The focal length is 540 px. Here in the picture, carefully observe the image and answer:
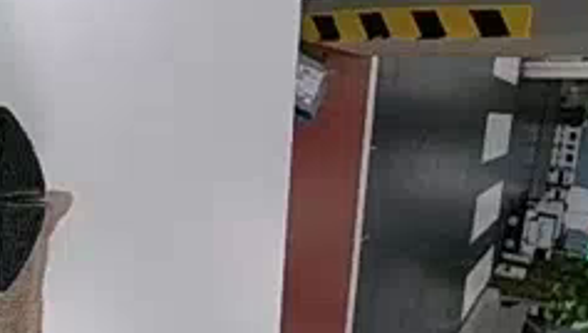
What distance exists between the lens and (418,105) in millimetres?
3874

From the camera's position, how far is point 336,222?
284.5 cm

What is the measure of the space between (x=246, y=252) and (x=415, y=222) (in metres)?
3.91

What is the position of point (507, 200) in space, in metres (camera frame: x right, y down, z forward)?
(3.192, 0.526, 8.597)

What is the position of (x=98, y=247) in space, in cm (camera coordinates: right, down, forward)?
(-11.0, 4.5, 28.7)

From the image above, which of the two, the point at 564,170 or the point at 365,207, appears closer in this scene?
the point at 365,207

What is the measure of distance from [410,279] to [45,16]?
14.137 feet

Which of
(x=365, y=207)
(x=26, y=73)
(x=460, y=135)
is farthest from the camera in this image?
(x=460, y=135)

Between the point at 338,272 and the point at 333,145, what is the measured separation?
2.374 feet

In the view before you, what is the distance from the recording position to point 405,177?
12.569 ft

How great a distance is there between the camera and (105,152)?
28.5 cm

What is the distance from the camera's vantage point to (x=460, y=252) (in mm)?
5924

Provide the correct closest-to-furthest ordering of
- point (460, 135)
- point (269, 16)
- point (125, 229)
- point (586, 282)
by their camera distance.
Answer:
point (125, 229)
point (269, 16)
point (460, 135)
point (586, 282)

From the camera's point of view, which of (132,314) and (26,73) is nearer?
(26,73)

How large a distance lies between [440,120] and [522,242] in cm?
539.7

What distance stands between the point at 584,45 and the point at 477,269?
17.847 feet

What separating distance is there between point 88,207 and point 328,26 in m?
1.88

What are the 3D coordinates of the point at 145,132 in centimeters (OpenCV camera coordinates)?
(-8.8, -2.0, 31.0)

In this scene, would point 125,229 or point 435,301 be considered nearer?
point 125,229

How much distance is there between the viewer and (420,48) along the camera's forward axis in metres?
2.29

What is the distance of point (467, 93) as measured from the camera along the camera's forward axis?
5192 millimetres

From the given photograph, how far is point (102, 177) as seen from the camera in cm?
28.6

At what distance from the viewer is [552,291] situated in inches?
326.02
